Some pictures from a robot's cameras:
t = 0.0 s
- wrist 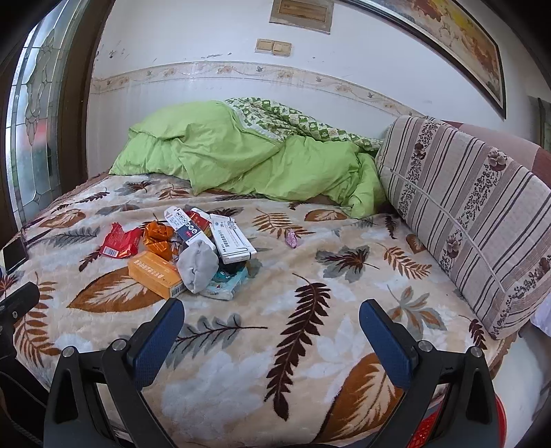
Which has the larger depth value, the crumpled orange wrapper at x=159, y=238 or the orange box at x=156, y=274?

The crumpled orange wrapper sits farther back.

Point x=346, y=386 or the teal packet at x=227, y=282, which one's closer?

Point x=346, y=386 sits closer.

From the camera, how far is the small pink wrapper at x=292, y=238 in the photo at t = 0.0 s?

Around 46.6 cm.

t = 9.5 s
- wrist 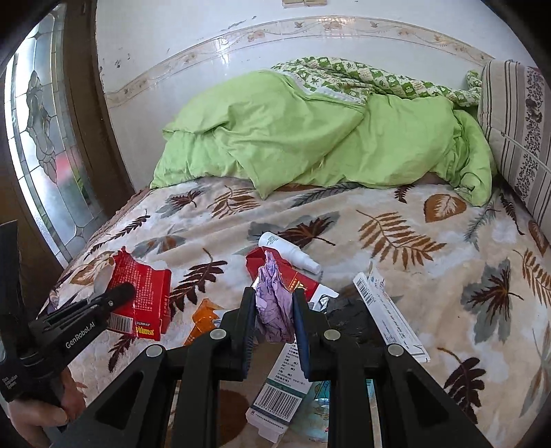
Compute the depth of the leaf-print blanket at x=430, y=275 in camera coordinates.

Approximately 22.7 cm.

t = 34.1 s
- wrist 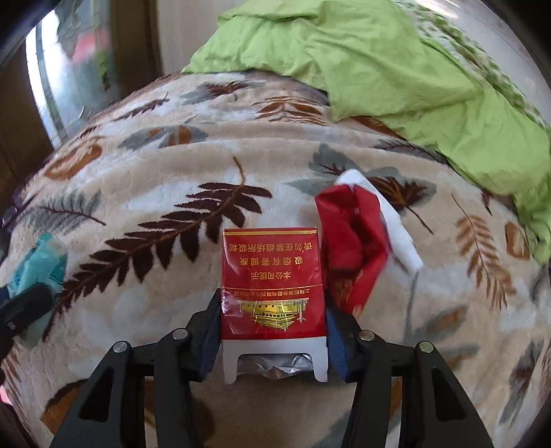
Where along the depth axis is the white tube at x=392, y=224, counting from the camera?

Maybe 14.1 cm.

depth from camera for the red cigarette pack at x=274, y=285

It's about 10.3 cm away.

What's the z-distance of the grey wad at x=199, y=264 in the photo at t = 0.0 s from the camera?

Roughly 26.2 cm.

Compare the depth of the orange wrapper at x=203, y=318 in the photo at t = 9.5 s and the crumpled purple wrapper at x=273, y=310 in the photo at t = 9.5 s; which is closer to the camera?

Looks like the crumpled purple wrapper.

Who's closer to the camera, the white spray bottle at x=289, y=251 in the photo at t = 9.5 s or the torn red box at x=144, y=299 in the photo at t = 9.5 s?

the torn red box

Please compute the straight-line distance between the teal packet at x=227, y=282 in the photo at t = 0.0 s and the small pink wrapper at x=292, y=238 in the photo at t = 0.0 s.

approx 21.2 cm

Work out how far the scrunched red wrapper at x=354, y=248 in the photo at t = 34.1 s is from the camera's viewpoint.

Estimated at 11.5 cm.

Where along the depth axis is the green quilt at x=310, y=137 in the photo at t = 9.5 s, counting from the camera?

Looks like 43.9 cm.

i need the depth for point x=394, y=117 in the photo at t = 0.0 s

It's about 92.5 cm away.

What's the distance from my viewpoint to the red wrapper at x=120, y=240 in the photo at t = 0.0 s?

34.6 cm from the camera.

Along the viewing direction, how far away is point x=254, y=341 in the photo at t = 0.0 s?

I'd say 23.3 cm.

